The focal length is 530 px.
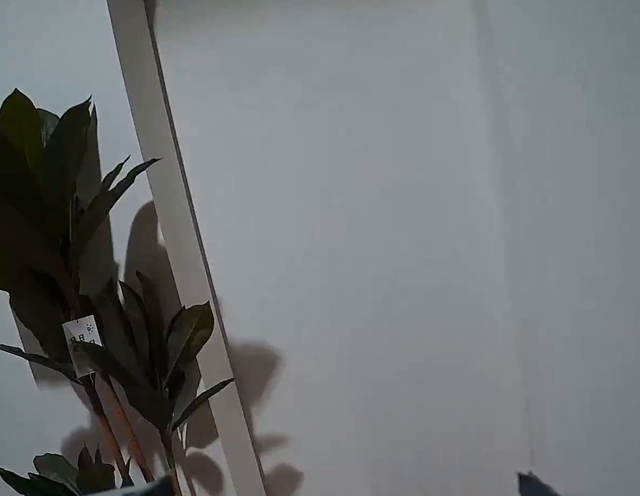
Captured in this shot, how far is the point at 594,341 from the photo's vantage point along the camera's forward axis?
1106 millimetres

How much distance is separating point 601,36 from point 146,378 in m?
1.25

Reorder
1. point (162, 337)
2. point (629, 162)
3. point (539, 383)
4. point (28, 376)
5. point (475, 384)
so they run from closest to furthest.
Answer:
point (629, 162) < point (539, 383) < point (162, 337) < point (475, 384) < point (28, 376)

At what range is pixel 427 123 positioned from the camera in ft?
4.30

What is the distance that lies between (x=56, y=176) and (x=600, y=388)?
4.066 feet

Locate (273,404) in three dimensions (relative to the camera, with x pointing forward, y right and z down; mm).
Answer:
(1483, -139, 441)

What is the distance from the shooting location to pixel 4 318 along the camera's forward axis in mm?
1601

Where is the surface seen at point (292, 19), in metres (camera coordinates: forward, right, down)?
(1.347, -0.070, -0.560)

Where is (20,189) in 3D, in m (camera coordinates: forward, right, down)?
(1.027, -0.580, -0.124)

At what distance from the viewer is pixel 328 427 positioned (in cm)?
145.9

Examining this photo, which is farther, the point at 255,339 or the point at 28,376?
the point at 28,376

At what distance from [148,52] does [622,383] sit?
1.39 meters

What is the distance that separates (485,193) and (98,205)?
0.88 meters

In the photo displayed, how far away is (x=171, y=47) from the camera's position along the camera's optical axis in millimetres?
1413

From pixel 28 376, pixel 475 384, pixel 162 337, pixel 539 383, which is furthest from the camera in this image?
pixel 28 376

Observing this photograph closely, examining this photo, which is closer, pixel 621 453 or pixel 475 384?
pixel 621 453

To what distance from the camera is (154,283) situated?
1.28 meters

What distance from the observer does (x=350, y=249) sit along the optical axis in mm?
1386

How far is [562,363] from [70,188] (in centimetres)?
113.1

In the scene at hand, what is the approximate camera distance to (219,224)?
144.6cm

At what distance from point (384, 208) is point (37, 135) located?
0.78 m

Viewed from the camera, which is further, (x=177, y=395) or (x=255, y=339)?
(x=255, y=339)

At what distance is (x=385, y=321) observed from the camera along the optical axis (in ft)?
4.56
